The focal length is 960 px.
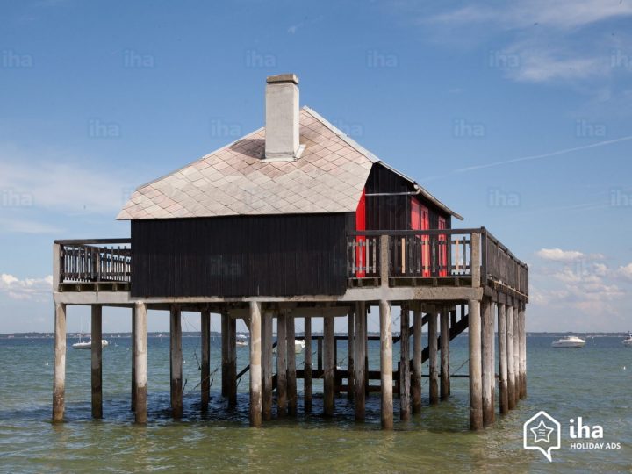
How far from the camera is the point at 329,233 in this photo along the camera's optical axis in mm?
25578

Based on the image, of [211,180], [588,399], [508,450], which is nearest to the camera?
[508,450]

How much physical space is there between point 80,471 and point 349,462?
626 centimetres

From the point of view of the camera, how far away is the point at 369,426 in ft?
90.7

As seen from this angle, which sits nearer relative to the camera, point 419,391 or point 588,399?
point 419,391

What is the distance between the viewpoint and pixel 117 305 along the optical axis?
28422 millimetres

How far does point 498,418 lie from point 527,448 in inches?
225

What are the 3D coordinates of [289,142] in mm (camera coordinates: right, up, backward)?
(-799, 2815, -28688)

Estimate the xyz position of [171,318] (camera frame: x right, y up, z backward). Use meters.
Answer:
(-4.50, -2.53, -29.95)

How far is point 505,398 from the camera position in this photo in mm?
30922

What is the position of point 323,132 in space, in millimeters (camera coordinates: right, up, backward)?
(232, 3237, -29922)

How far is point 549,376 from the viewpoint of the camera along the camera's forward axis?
65375 mm

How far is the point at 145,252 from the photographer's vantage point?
27.0 m

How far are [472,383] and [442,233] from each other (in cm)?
385

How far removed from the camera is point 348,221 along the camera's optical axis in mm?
26031

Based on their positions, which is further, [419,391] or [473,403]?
[419,391]

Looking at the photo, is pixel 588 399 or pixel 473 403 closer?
pixel 473 403

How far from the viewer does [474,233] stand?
24.5m

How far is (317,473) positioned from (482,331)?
7.97 m

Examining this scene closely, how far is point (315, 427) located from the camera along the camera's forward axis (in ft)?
92.3

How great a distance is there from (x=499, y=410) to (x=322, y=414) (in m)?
5.71

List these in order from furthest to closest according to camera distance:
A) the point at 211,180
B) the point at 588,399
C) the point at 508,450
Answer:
the point at 588,399 > the point at 211,180 > the point at 508,450

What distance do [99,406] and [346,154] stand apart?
10.9 metres
